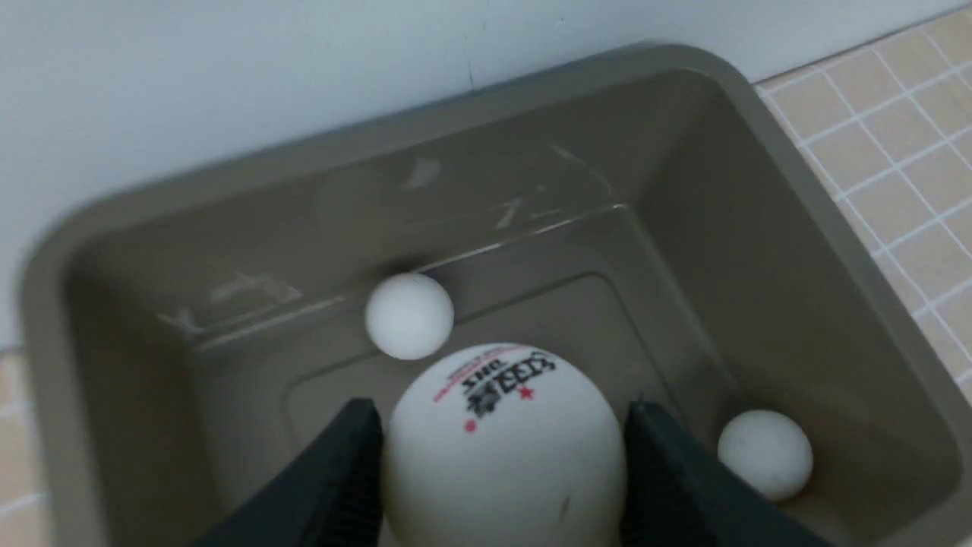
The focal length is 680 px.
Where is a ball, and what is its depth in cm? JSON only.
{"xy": [504, 475], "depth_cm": 9.5}
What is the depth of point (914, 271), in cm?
38.6
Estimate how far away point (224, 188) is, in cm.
24.4
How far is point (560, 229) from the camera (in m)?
0.36
